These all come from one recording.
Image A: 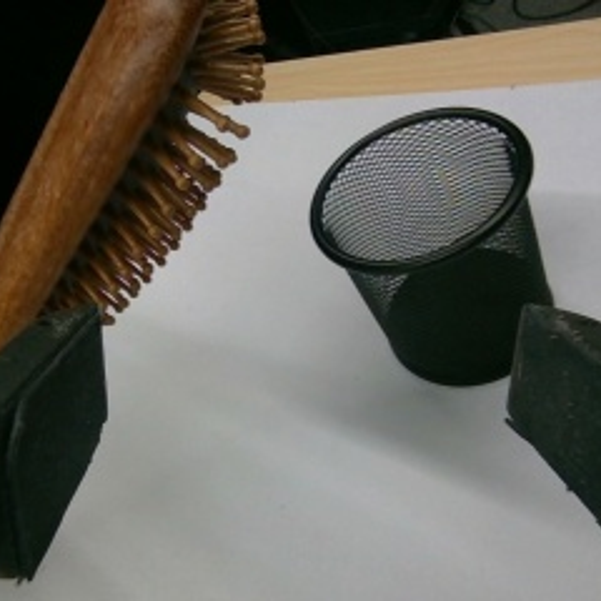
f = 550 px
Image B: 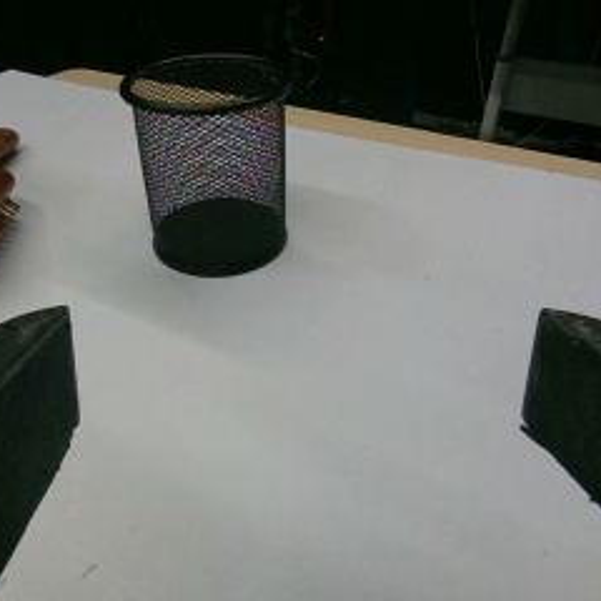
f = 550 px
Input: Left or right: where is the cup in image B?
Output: left
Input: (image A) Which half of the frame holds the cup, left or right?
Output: right
